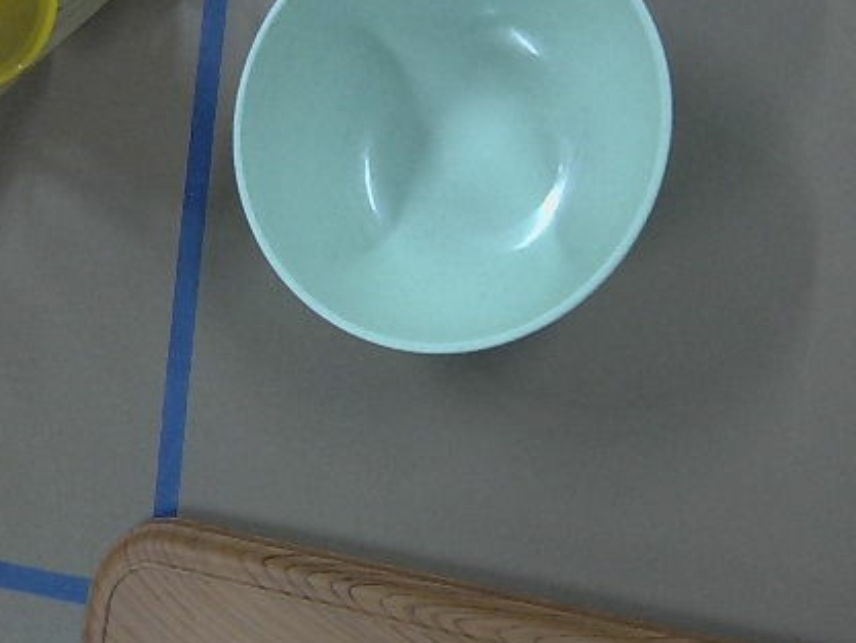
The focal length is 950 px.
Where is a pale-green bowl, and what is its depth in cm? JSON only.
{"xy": [454, 114], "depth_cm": 33.5}
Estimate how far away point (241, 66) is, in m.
0.37
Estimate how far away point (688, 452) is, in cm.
31.1
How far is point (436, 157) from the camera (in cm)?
33.6
